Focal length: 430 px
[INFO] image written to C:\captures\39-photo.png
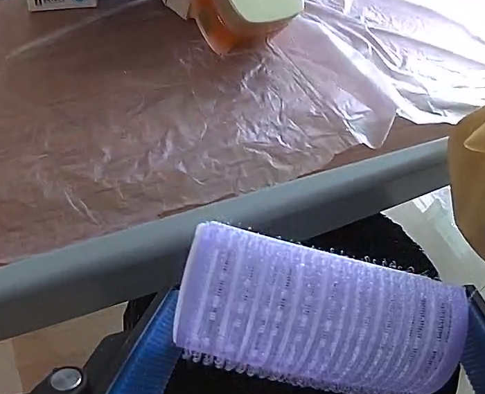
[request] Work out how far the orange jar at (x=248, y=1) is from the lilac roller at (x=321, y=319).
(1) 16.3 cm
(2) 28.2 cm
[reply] (1) 16.3 cm
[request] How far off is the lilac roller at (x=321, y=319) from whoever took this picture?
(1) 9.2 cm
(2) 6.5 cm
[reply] (1) 9.2 cm
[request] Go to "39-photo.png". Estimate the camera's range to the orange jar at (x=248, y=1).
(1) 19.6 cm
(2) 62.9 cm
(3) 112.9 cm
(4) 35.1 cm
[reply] (1) 19.6 cm
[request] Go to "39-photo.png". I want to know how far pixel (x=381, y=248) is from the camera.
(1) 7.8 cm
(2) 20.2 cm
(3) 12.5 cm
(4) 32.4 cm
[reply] (4) 32.4 cm
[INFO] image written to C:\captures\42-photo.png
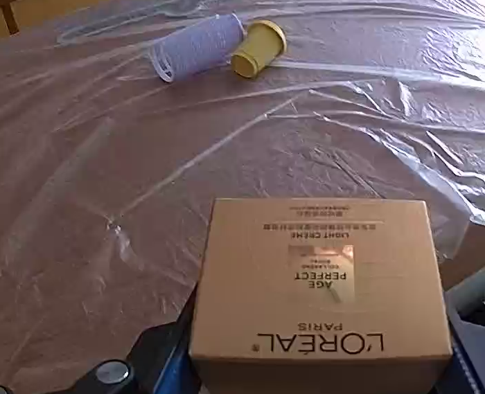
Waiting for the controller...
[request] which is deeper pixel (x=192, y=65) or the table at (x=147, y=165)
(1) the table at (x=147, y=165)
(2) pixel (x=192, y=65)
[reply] (2) pixel (x=192, y=65)
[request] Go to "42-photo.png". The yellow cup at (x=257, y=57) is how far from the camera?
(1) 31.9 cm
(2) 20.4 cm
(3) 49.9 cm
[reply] (1) 31.9 cm
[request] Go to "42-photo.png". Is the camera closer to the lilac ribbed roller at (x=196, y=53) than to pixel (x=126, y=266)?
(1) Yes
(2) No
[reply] (2) No
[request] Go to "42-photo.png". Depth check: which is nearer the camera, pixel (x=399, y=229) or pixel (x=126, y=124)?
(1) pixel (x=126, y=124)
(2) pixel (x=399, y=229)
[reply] (2) pixel (x=399, y=229)
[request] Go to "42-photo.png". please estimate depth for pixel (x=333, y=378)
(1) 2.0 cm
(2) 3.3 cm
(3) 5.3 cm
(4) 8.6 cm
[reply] (4) 8.6 cm
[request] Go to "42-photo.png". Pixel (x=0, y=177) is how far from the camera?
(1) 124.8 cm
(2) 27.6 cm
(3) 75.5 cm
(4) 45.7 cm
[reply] (2) 27.6 cm
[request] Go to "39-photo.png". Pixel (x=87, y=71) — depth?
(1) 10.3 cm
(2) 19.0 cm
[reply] (2) 19.0 cm
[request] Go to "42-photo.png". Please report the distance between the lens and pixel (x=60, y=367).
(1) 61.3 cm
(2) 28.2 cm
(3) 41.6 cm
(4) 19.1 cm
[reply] (4) 19.1 cm
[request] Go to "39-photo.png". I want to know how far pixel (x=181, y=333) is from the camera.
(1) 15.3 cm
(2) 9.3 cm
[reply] (2) 9.3 cm
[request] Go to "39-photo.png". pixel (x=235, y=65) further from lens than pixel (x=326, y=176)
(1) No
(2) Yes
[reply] (2) Yes
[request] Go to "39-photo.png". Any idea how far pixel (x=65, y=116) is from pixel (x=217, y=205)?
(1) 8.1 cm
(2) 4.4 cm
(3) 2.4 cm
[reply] (1) 8.1 cm
